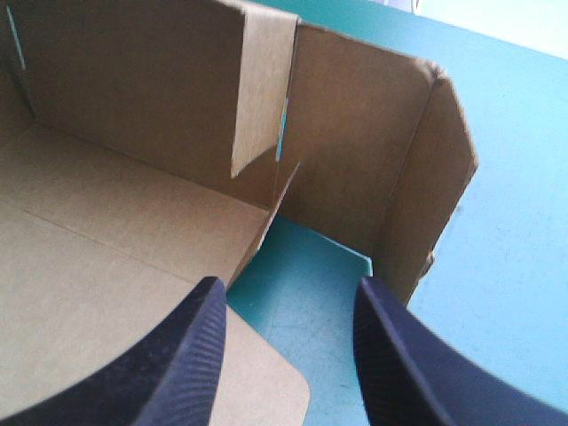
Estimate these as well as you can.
The estimated depth of the box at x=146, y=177 from the camera is 43.9 cm.
Taken left-right from the claw, the box is located 13.9 cm left.
